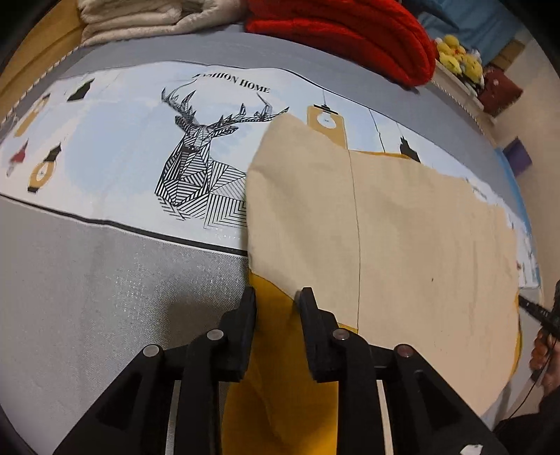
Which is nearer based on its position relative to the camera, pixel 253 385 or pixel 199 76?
pixel 253 385

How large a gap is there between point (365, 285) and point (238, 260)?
0.109 m

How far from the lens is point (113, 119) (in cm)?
19.0

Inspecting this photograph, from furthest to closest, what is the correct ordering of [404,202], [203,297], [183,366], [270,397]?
1. [404,202]
2. [203,297]
3. [270,397]
4. [183,366]

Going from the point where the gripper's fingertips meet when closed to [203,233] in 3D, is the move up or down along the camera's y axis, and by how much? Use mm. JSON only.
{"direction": "up", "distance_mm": 38}

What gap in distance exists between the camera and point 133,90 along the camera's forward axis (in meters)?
0.214

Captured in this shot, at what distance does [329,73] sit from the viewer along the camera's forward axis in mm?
347

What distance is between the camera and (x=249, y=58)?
0.984 ft

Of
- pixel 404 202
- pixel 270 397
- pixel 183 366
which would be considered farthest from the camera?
pixel 404 202

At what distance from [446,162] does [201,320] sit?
1.745 feet

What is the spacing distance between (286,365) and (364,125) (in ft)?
1.145

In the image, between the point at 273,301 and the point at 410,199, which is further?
the point at 410,199

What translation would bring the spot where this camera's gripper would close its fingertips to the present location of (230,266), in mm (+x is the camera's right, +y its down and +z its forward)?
(-39, -11, 41)

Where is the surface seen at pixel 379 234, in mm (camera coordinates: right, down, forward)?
(98, -4, 194)

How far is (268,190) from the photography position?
175 mm

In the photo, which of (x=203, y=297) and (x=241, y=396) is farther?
(x=203, y=297)

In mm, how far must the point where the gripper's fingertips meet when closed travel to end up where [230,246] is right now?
68

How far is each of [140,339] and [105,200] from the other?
0.443 ft

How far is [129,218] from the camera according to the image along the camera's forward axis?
0.161 m

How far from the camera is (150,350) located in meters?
0.067

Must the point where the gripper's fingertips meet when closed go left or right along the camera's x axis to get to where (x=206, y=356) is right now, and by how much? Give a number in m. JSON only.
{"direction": "left", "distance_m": 0.026}

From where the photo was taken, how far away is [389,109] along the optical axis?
35.9 centimetres

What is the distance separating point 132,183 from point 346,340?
0.712 feet

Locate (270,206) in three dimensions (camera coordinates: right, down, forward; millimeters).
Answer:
(-6, -25, 169)

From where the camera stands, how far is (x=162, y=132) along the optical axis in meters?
0.199

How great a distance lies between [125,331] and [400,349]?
0.186 metres

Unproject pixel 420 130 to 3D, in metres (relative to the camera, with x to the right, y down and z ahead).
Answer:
(0.325, -0.246, 0.369)
